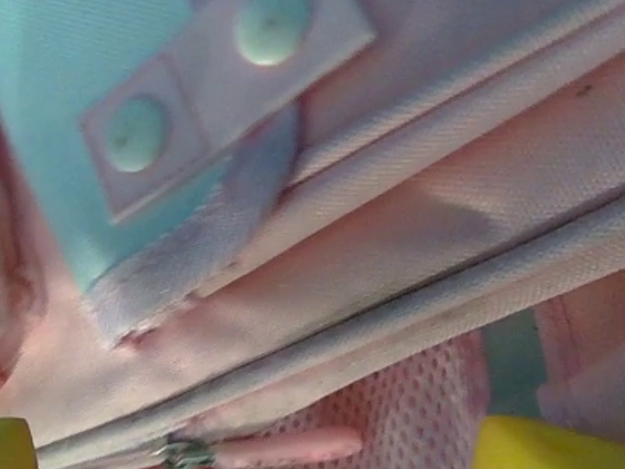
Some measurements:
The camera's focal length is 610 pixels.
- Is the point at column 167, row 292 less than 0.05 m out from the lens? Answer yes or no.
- No
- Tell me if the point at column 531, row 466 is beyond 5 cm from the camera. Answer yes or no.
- Yes
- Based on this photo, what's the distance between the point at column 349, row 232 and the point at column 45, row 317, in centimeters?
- Somewhere around 8 cm.
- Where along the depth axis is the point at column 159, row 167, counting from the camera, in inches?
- Around 4 in.
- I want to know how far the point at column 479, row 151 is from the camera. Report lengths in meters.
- That's 0.09 m.
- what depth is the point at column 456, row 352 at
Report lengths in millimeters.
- Depth: 113 mm.
